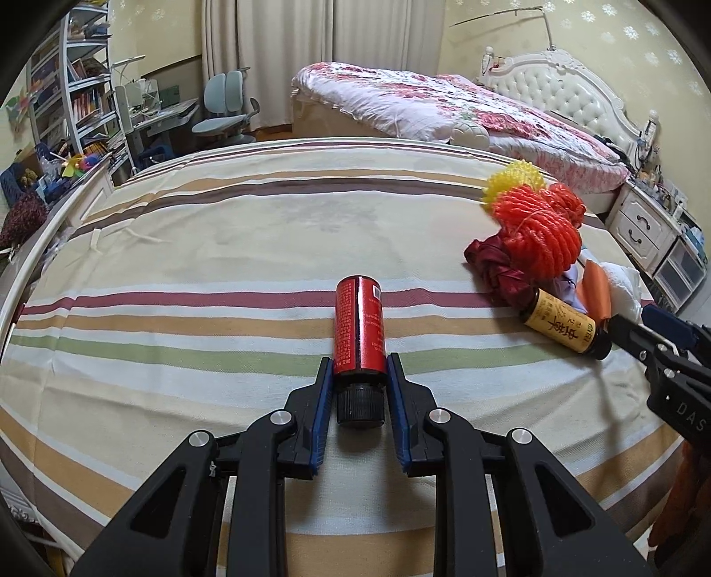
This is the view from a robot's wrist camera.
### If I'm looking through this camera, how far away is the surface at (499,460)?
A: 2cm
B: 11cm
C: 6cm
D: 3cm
C

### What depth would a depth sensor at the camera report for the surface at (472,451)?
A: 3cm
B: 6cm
B

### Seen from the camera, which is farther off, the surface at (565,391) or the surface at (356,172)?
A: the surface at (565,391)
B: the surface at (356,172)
B

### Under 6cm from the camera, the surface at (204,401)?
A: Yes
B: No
B

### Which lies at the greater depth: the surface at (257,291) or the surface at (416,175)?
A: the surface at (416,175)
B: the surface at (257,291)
A

